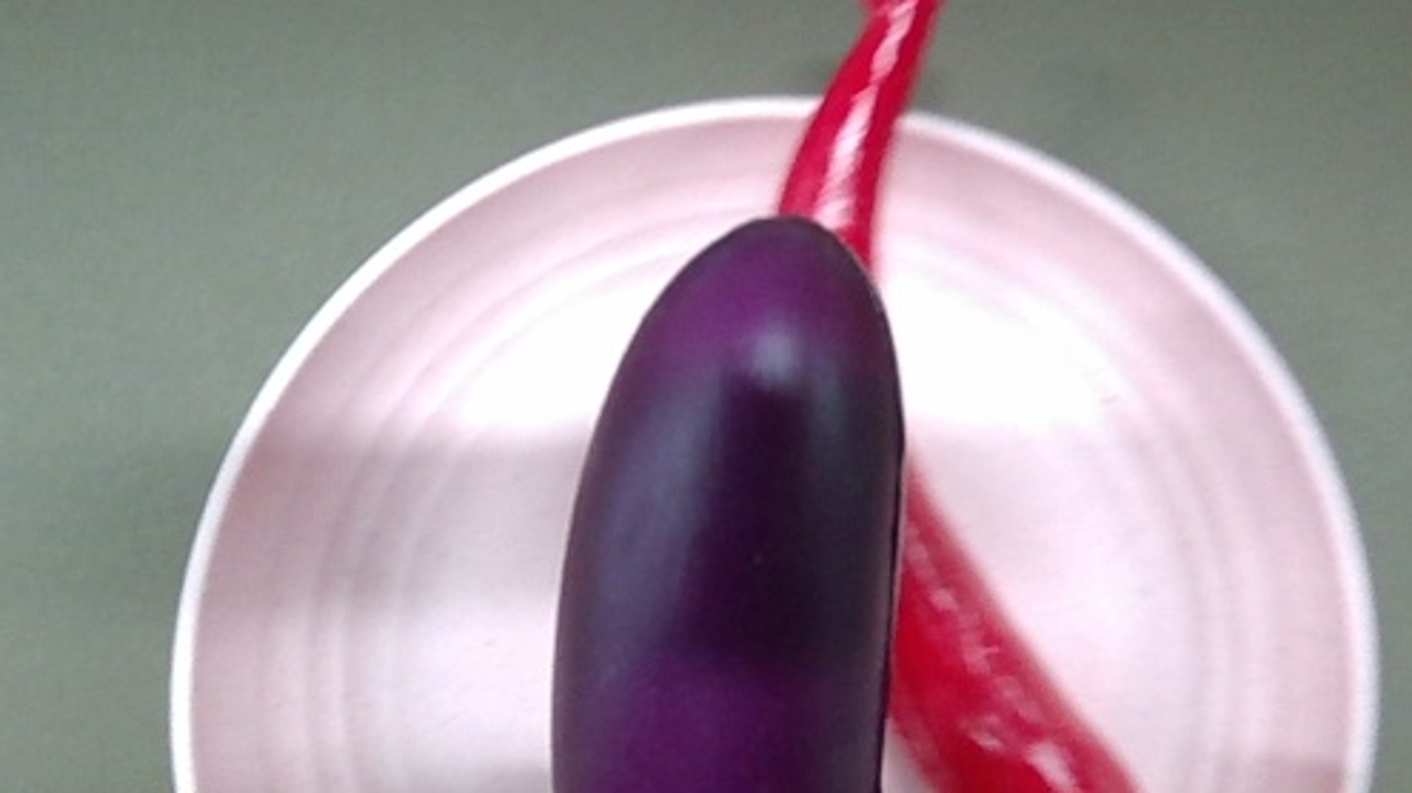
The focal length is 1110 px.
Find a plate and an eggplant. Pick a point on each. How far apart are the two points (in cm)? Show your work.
Plate: at (1122, 449), depth ≈ 20.3 cm
Eggplant: at (728, 566), depth ≈ 11.1 cm
Gap in the image plane ≈ 6.7 cm
Depth gap = 20.3 − 11.1 = 9.2 cm
Total distance = √(gap in the image plane² + depth gap²) = √(6.7² + 9.2²) = 11.4 cm
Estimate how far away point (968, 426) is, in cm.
20.3
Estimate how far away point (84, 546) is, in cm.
19.8
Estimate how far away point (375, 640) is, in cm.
19.3
